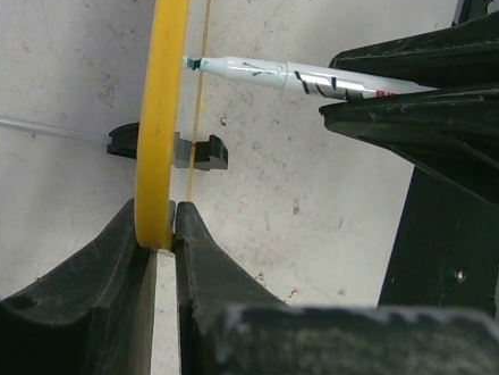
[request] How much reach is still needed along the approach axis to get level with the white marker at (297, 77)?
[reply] Roughly 0.043 m.
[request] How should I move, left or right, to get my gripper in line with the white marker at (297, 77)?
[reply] Right, no doubt.
